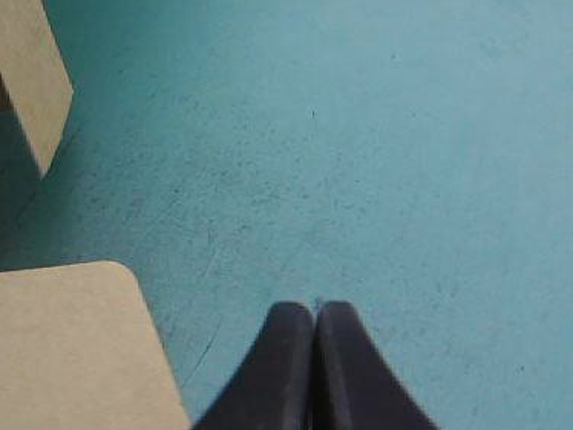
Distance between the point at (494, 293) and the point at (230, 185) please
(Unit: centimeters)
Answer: 18.7 centimeters
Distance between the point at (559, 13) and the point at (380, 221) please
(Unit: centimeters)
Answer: 26.7 centimeters
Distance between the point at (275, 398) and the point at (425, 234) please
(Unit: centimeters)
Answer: 43.2 centimeters
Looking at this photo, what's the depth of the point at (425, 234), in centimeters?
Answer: 51.1 centimeters
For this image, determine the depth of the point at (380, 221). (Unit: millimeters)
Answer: 511 millimeters
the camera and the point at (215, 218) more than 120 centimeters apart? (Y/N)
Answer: N
